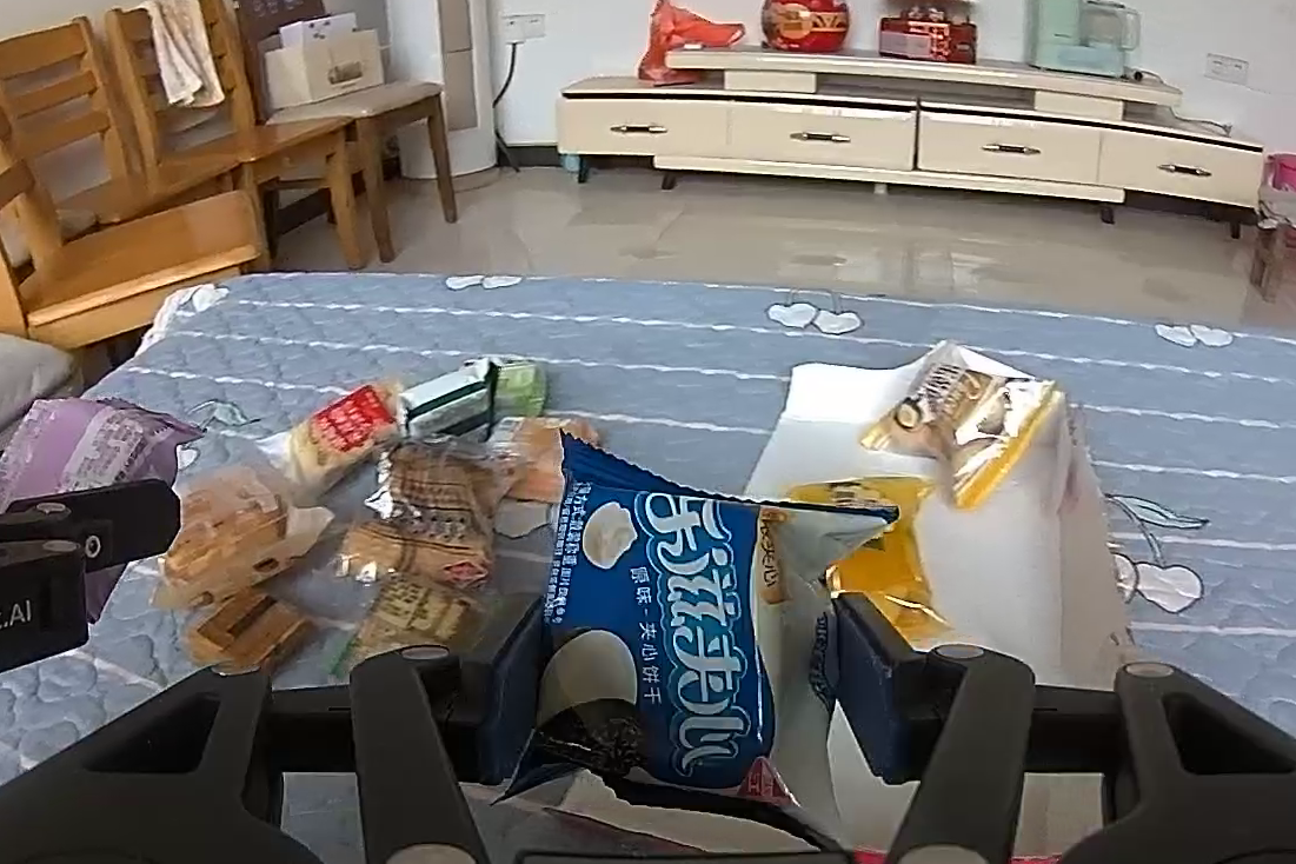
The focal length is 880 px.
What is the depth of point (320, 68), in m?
2.00
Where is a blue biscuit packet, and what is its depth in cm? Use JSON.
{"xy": [685, 604], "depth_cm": 12.2}
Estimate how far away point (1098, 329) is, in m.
0.55
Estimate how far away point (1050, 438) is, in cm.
40.0
